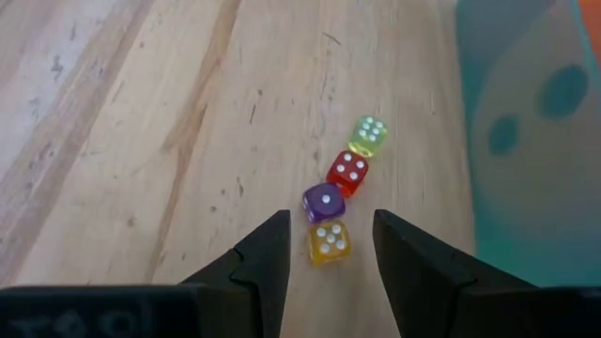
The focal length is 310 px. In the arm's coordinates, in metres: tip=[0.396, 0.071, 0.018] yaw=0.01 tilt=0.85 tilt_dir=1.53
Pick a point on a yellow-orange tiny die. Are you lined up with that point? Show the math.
Yellow-orange tiny die: pixel (328, 241)
Going straight down, the gripper lands at: (328, 233)
Gap right in the picture ≈ -0.001 m
Gap up in the picture ≈ -0.003 m
Picture right, in the arm's axes = (cos(yaw), sin(yaw)) = (cos(0.01), sin(0.01)) = (1.000, 0.010)
Picture up, in the arm's axes = (-sin(yaw), cos(yaw)) = (-0.010, 1.000)
Move = gap right × picture right + gap up × picture up = -0.001 × (1.000, 0.010) + (-0.003) × (-0.010, 1.000) = (-0.001, -0.003) m
New position = tip + move = (0.396, 0.071) + (-0.001, -0.003) = (0.395, 0.068) m
Length of the move = √((-0.001)² + (-0.003)²) = 0.003 m
Lined up (within 0.02 m)? 0.003 < 0.02, so yes
